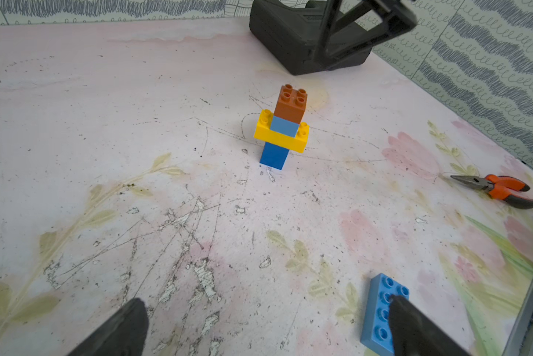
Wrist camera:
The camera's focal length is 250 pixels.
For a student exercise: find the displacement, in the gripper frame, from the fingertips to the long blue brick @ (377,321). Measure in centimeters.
10.1 cm right, 13.0 cm down, 8.2 cm forward.
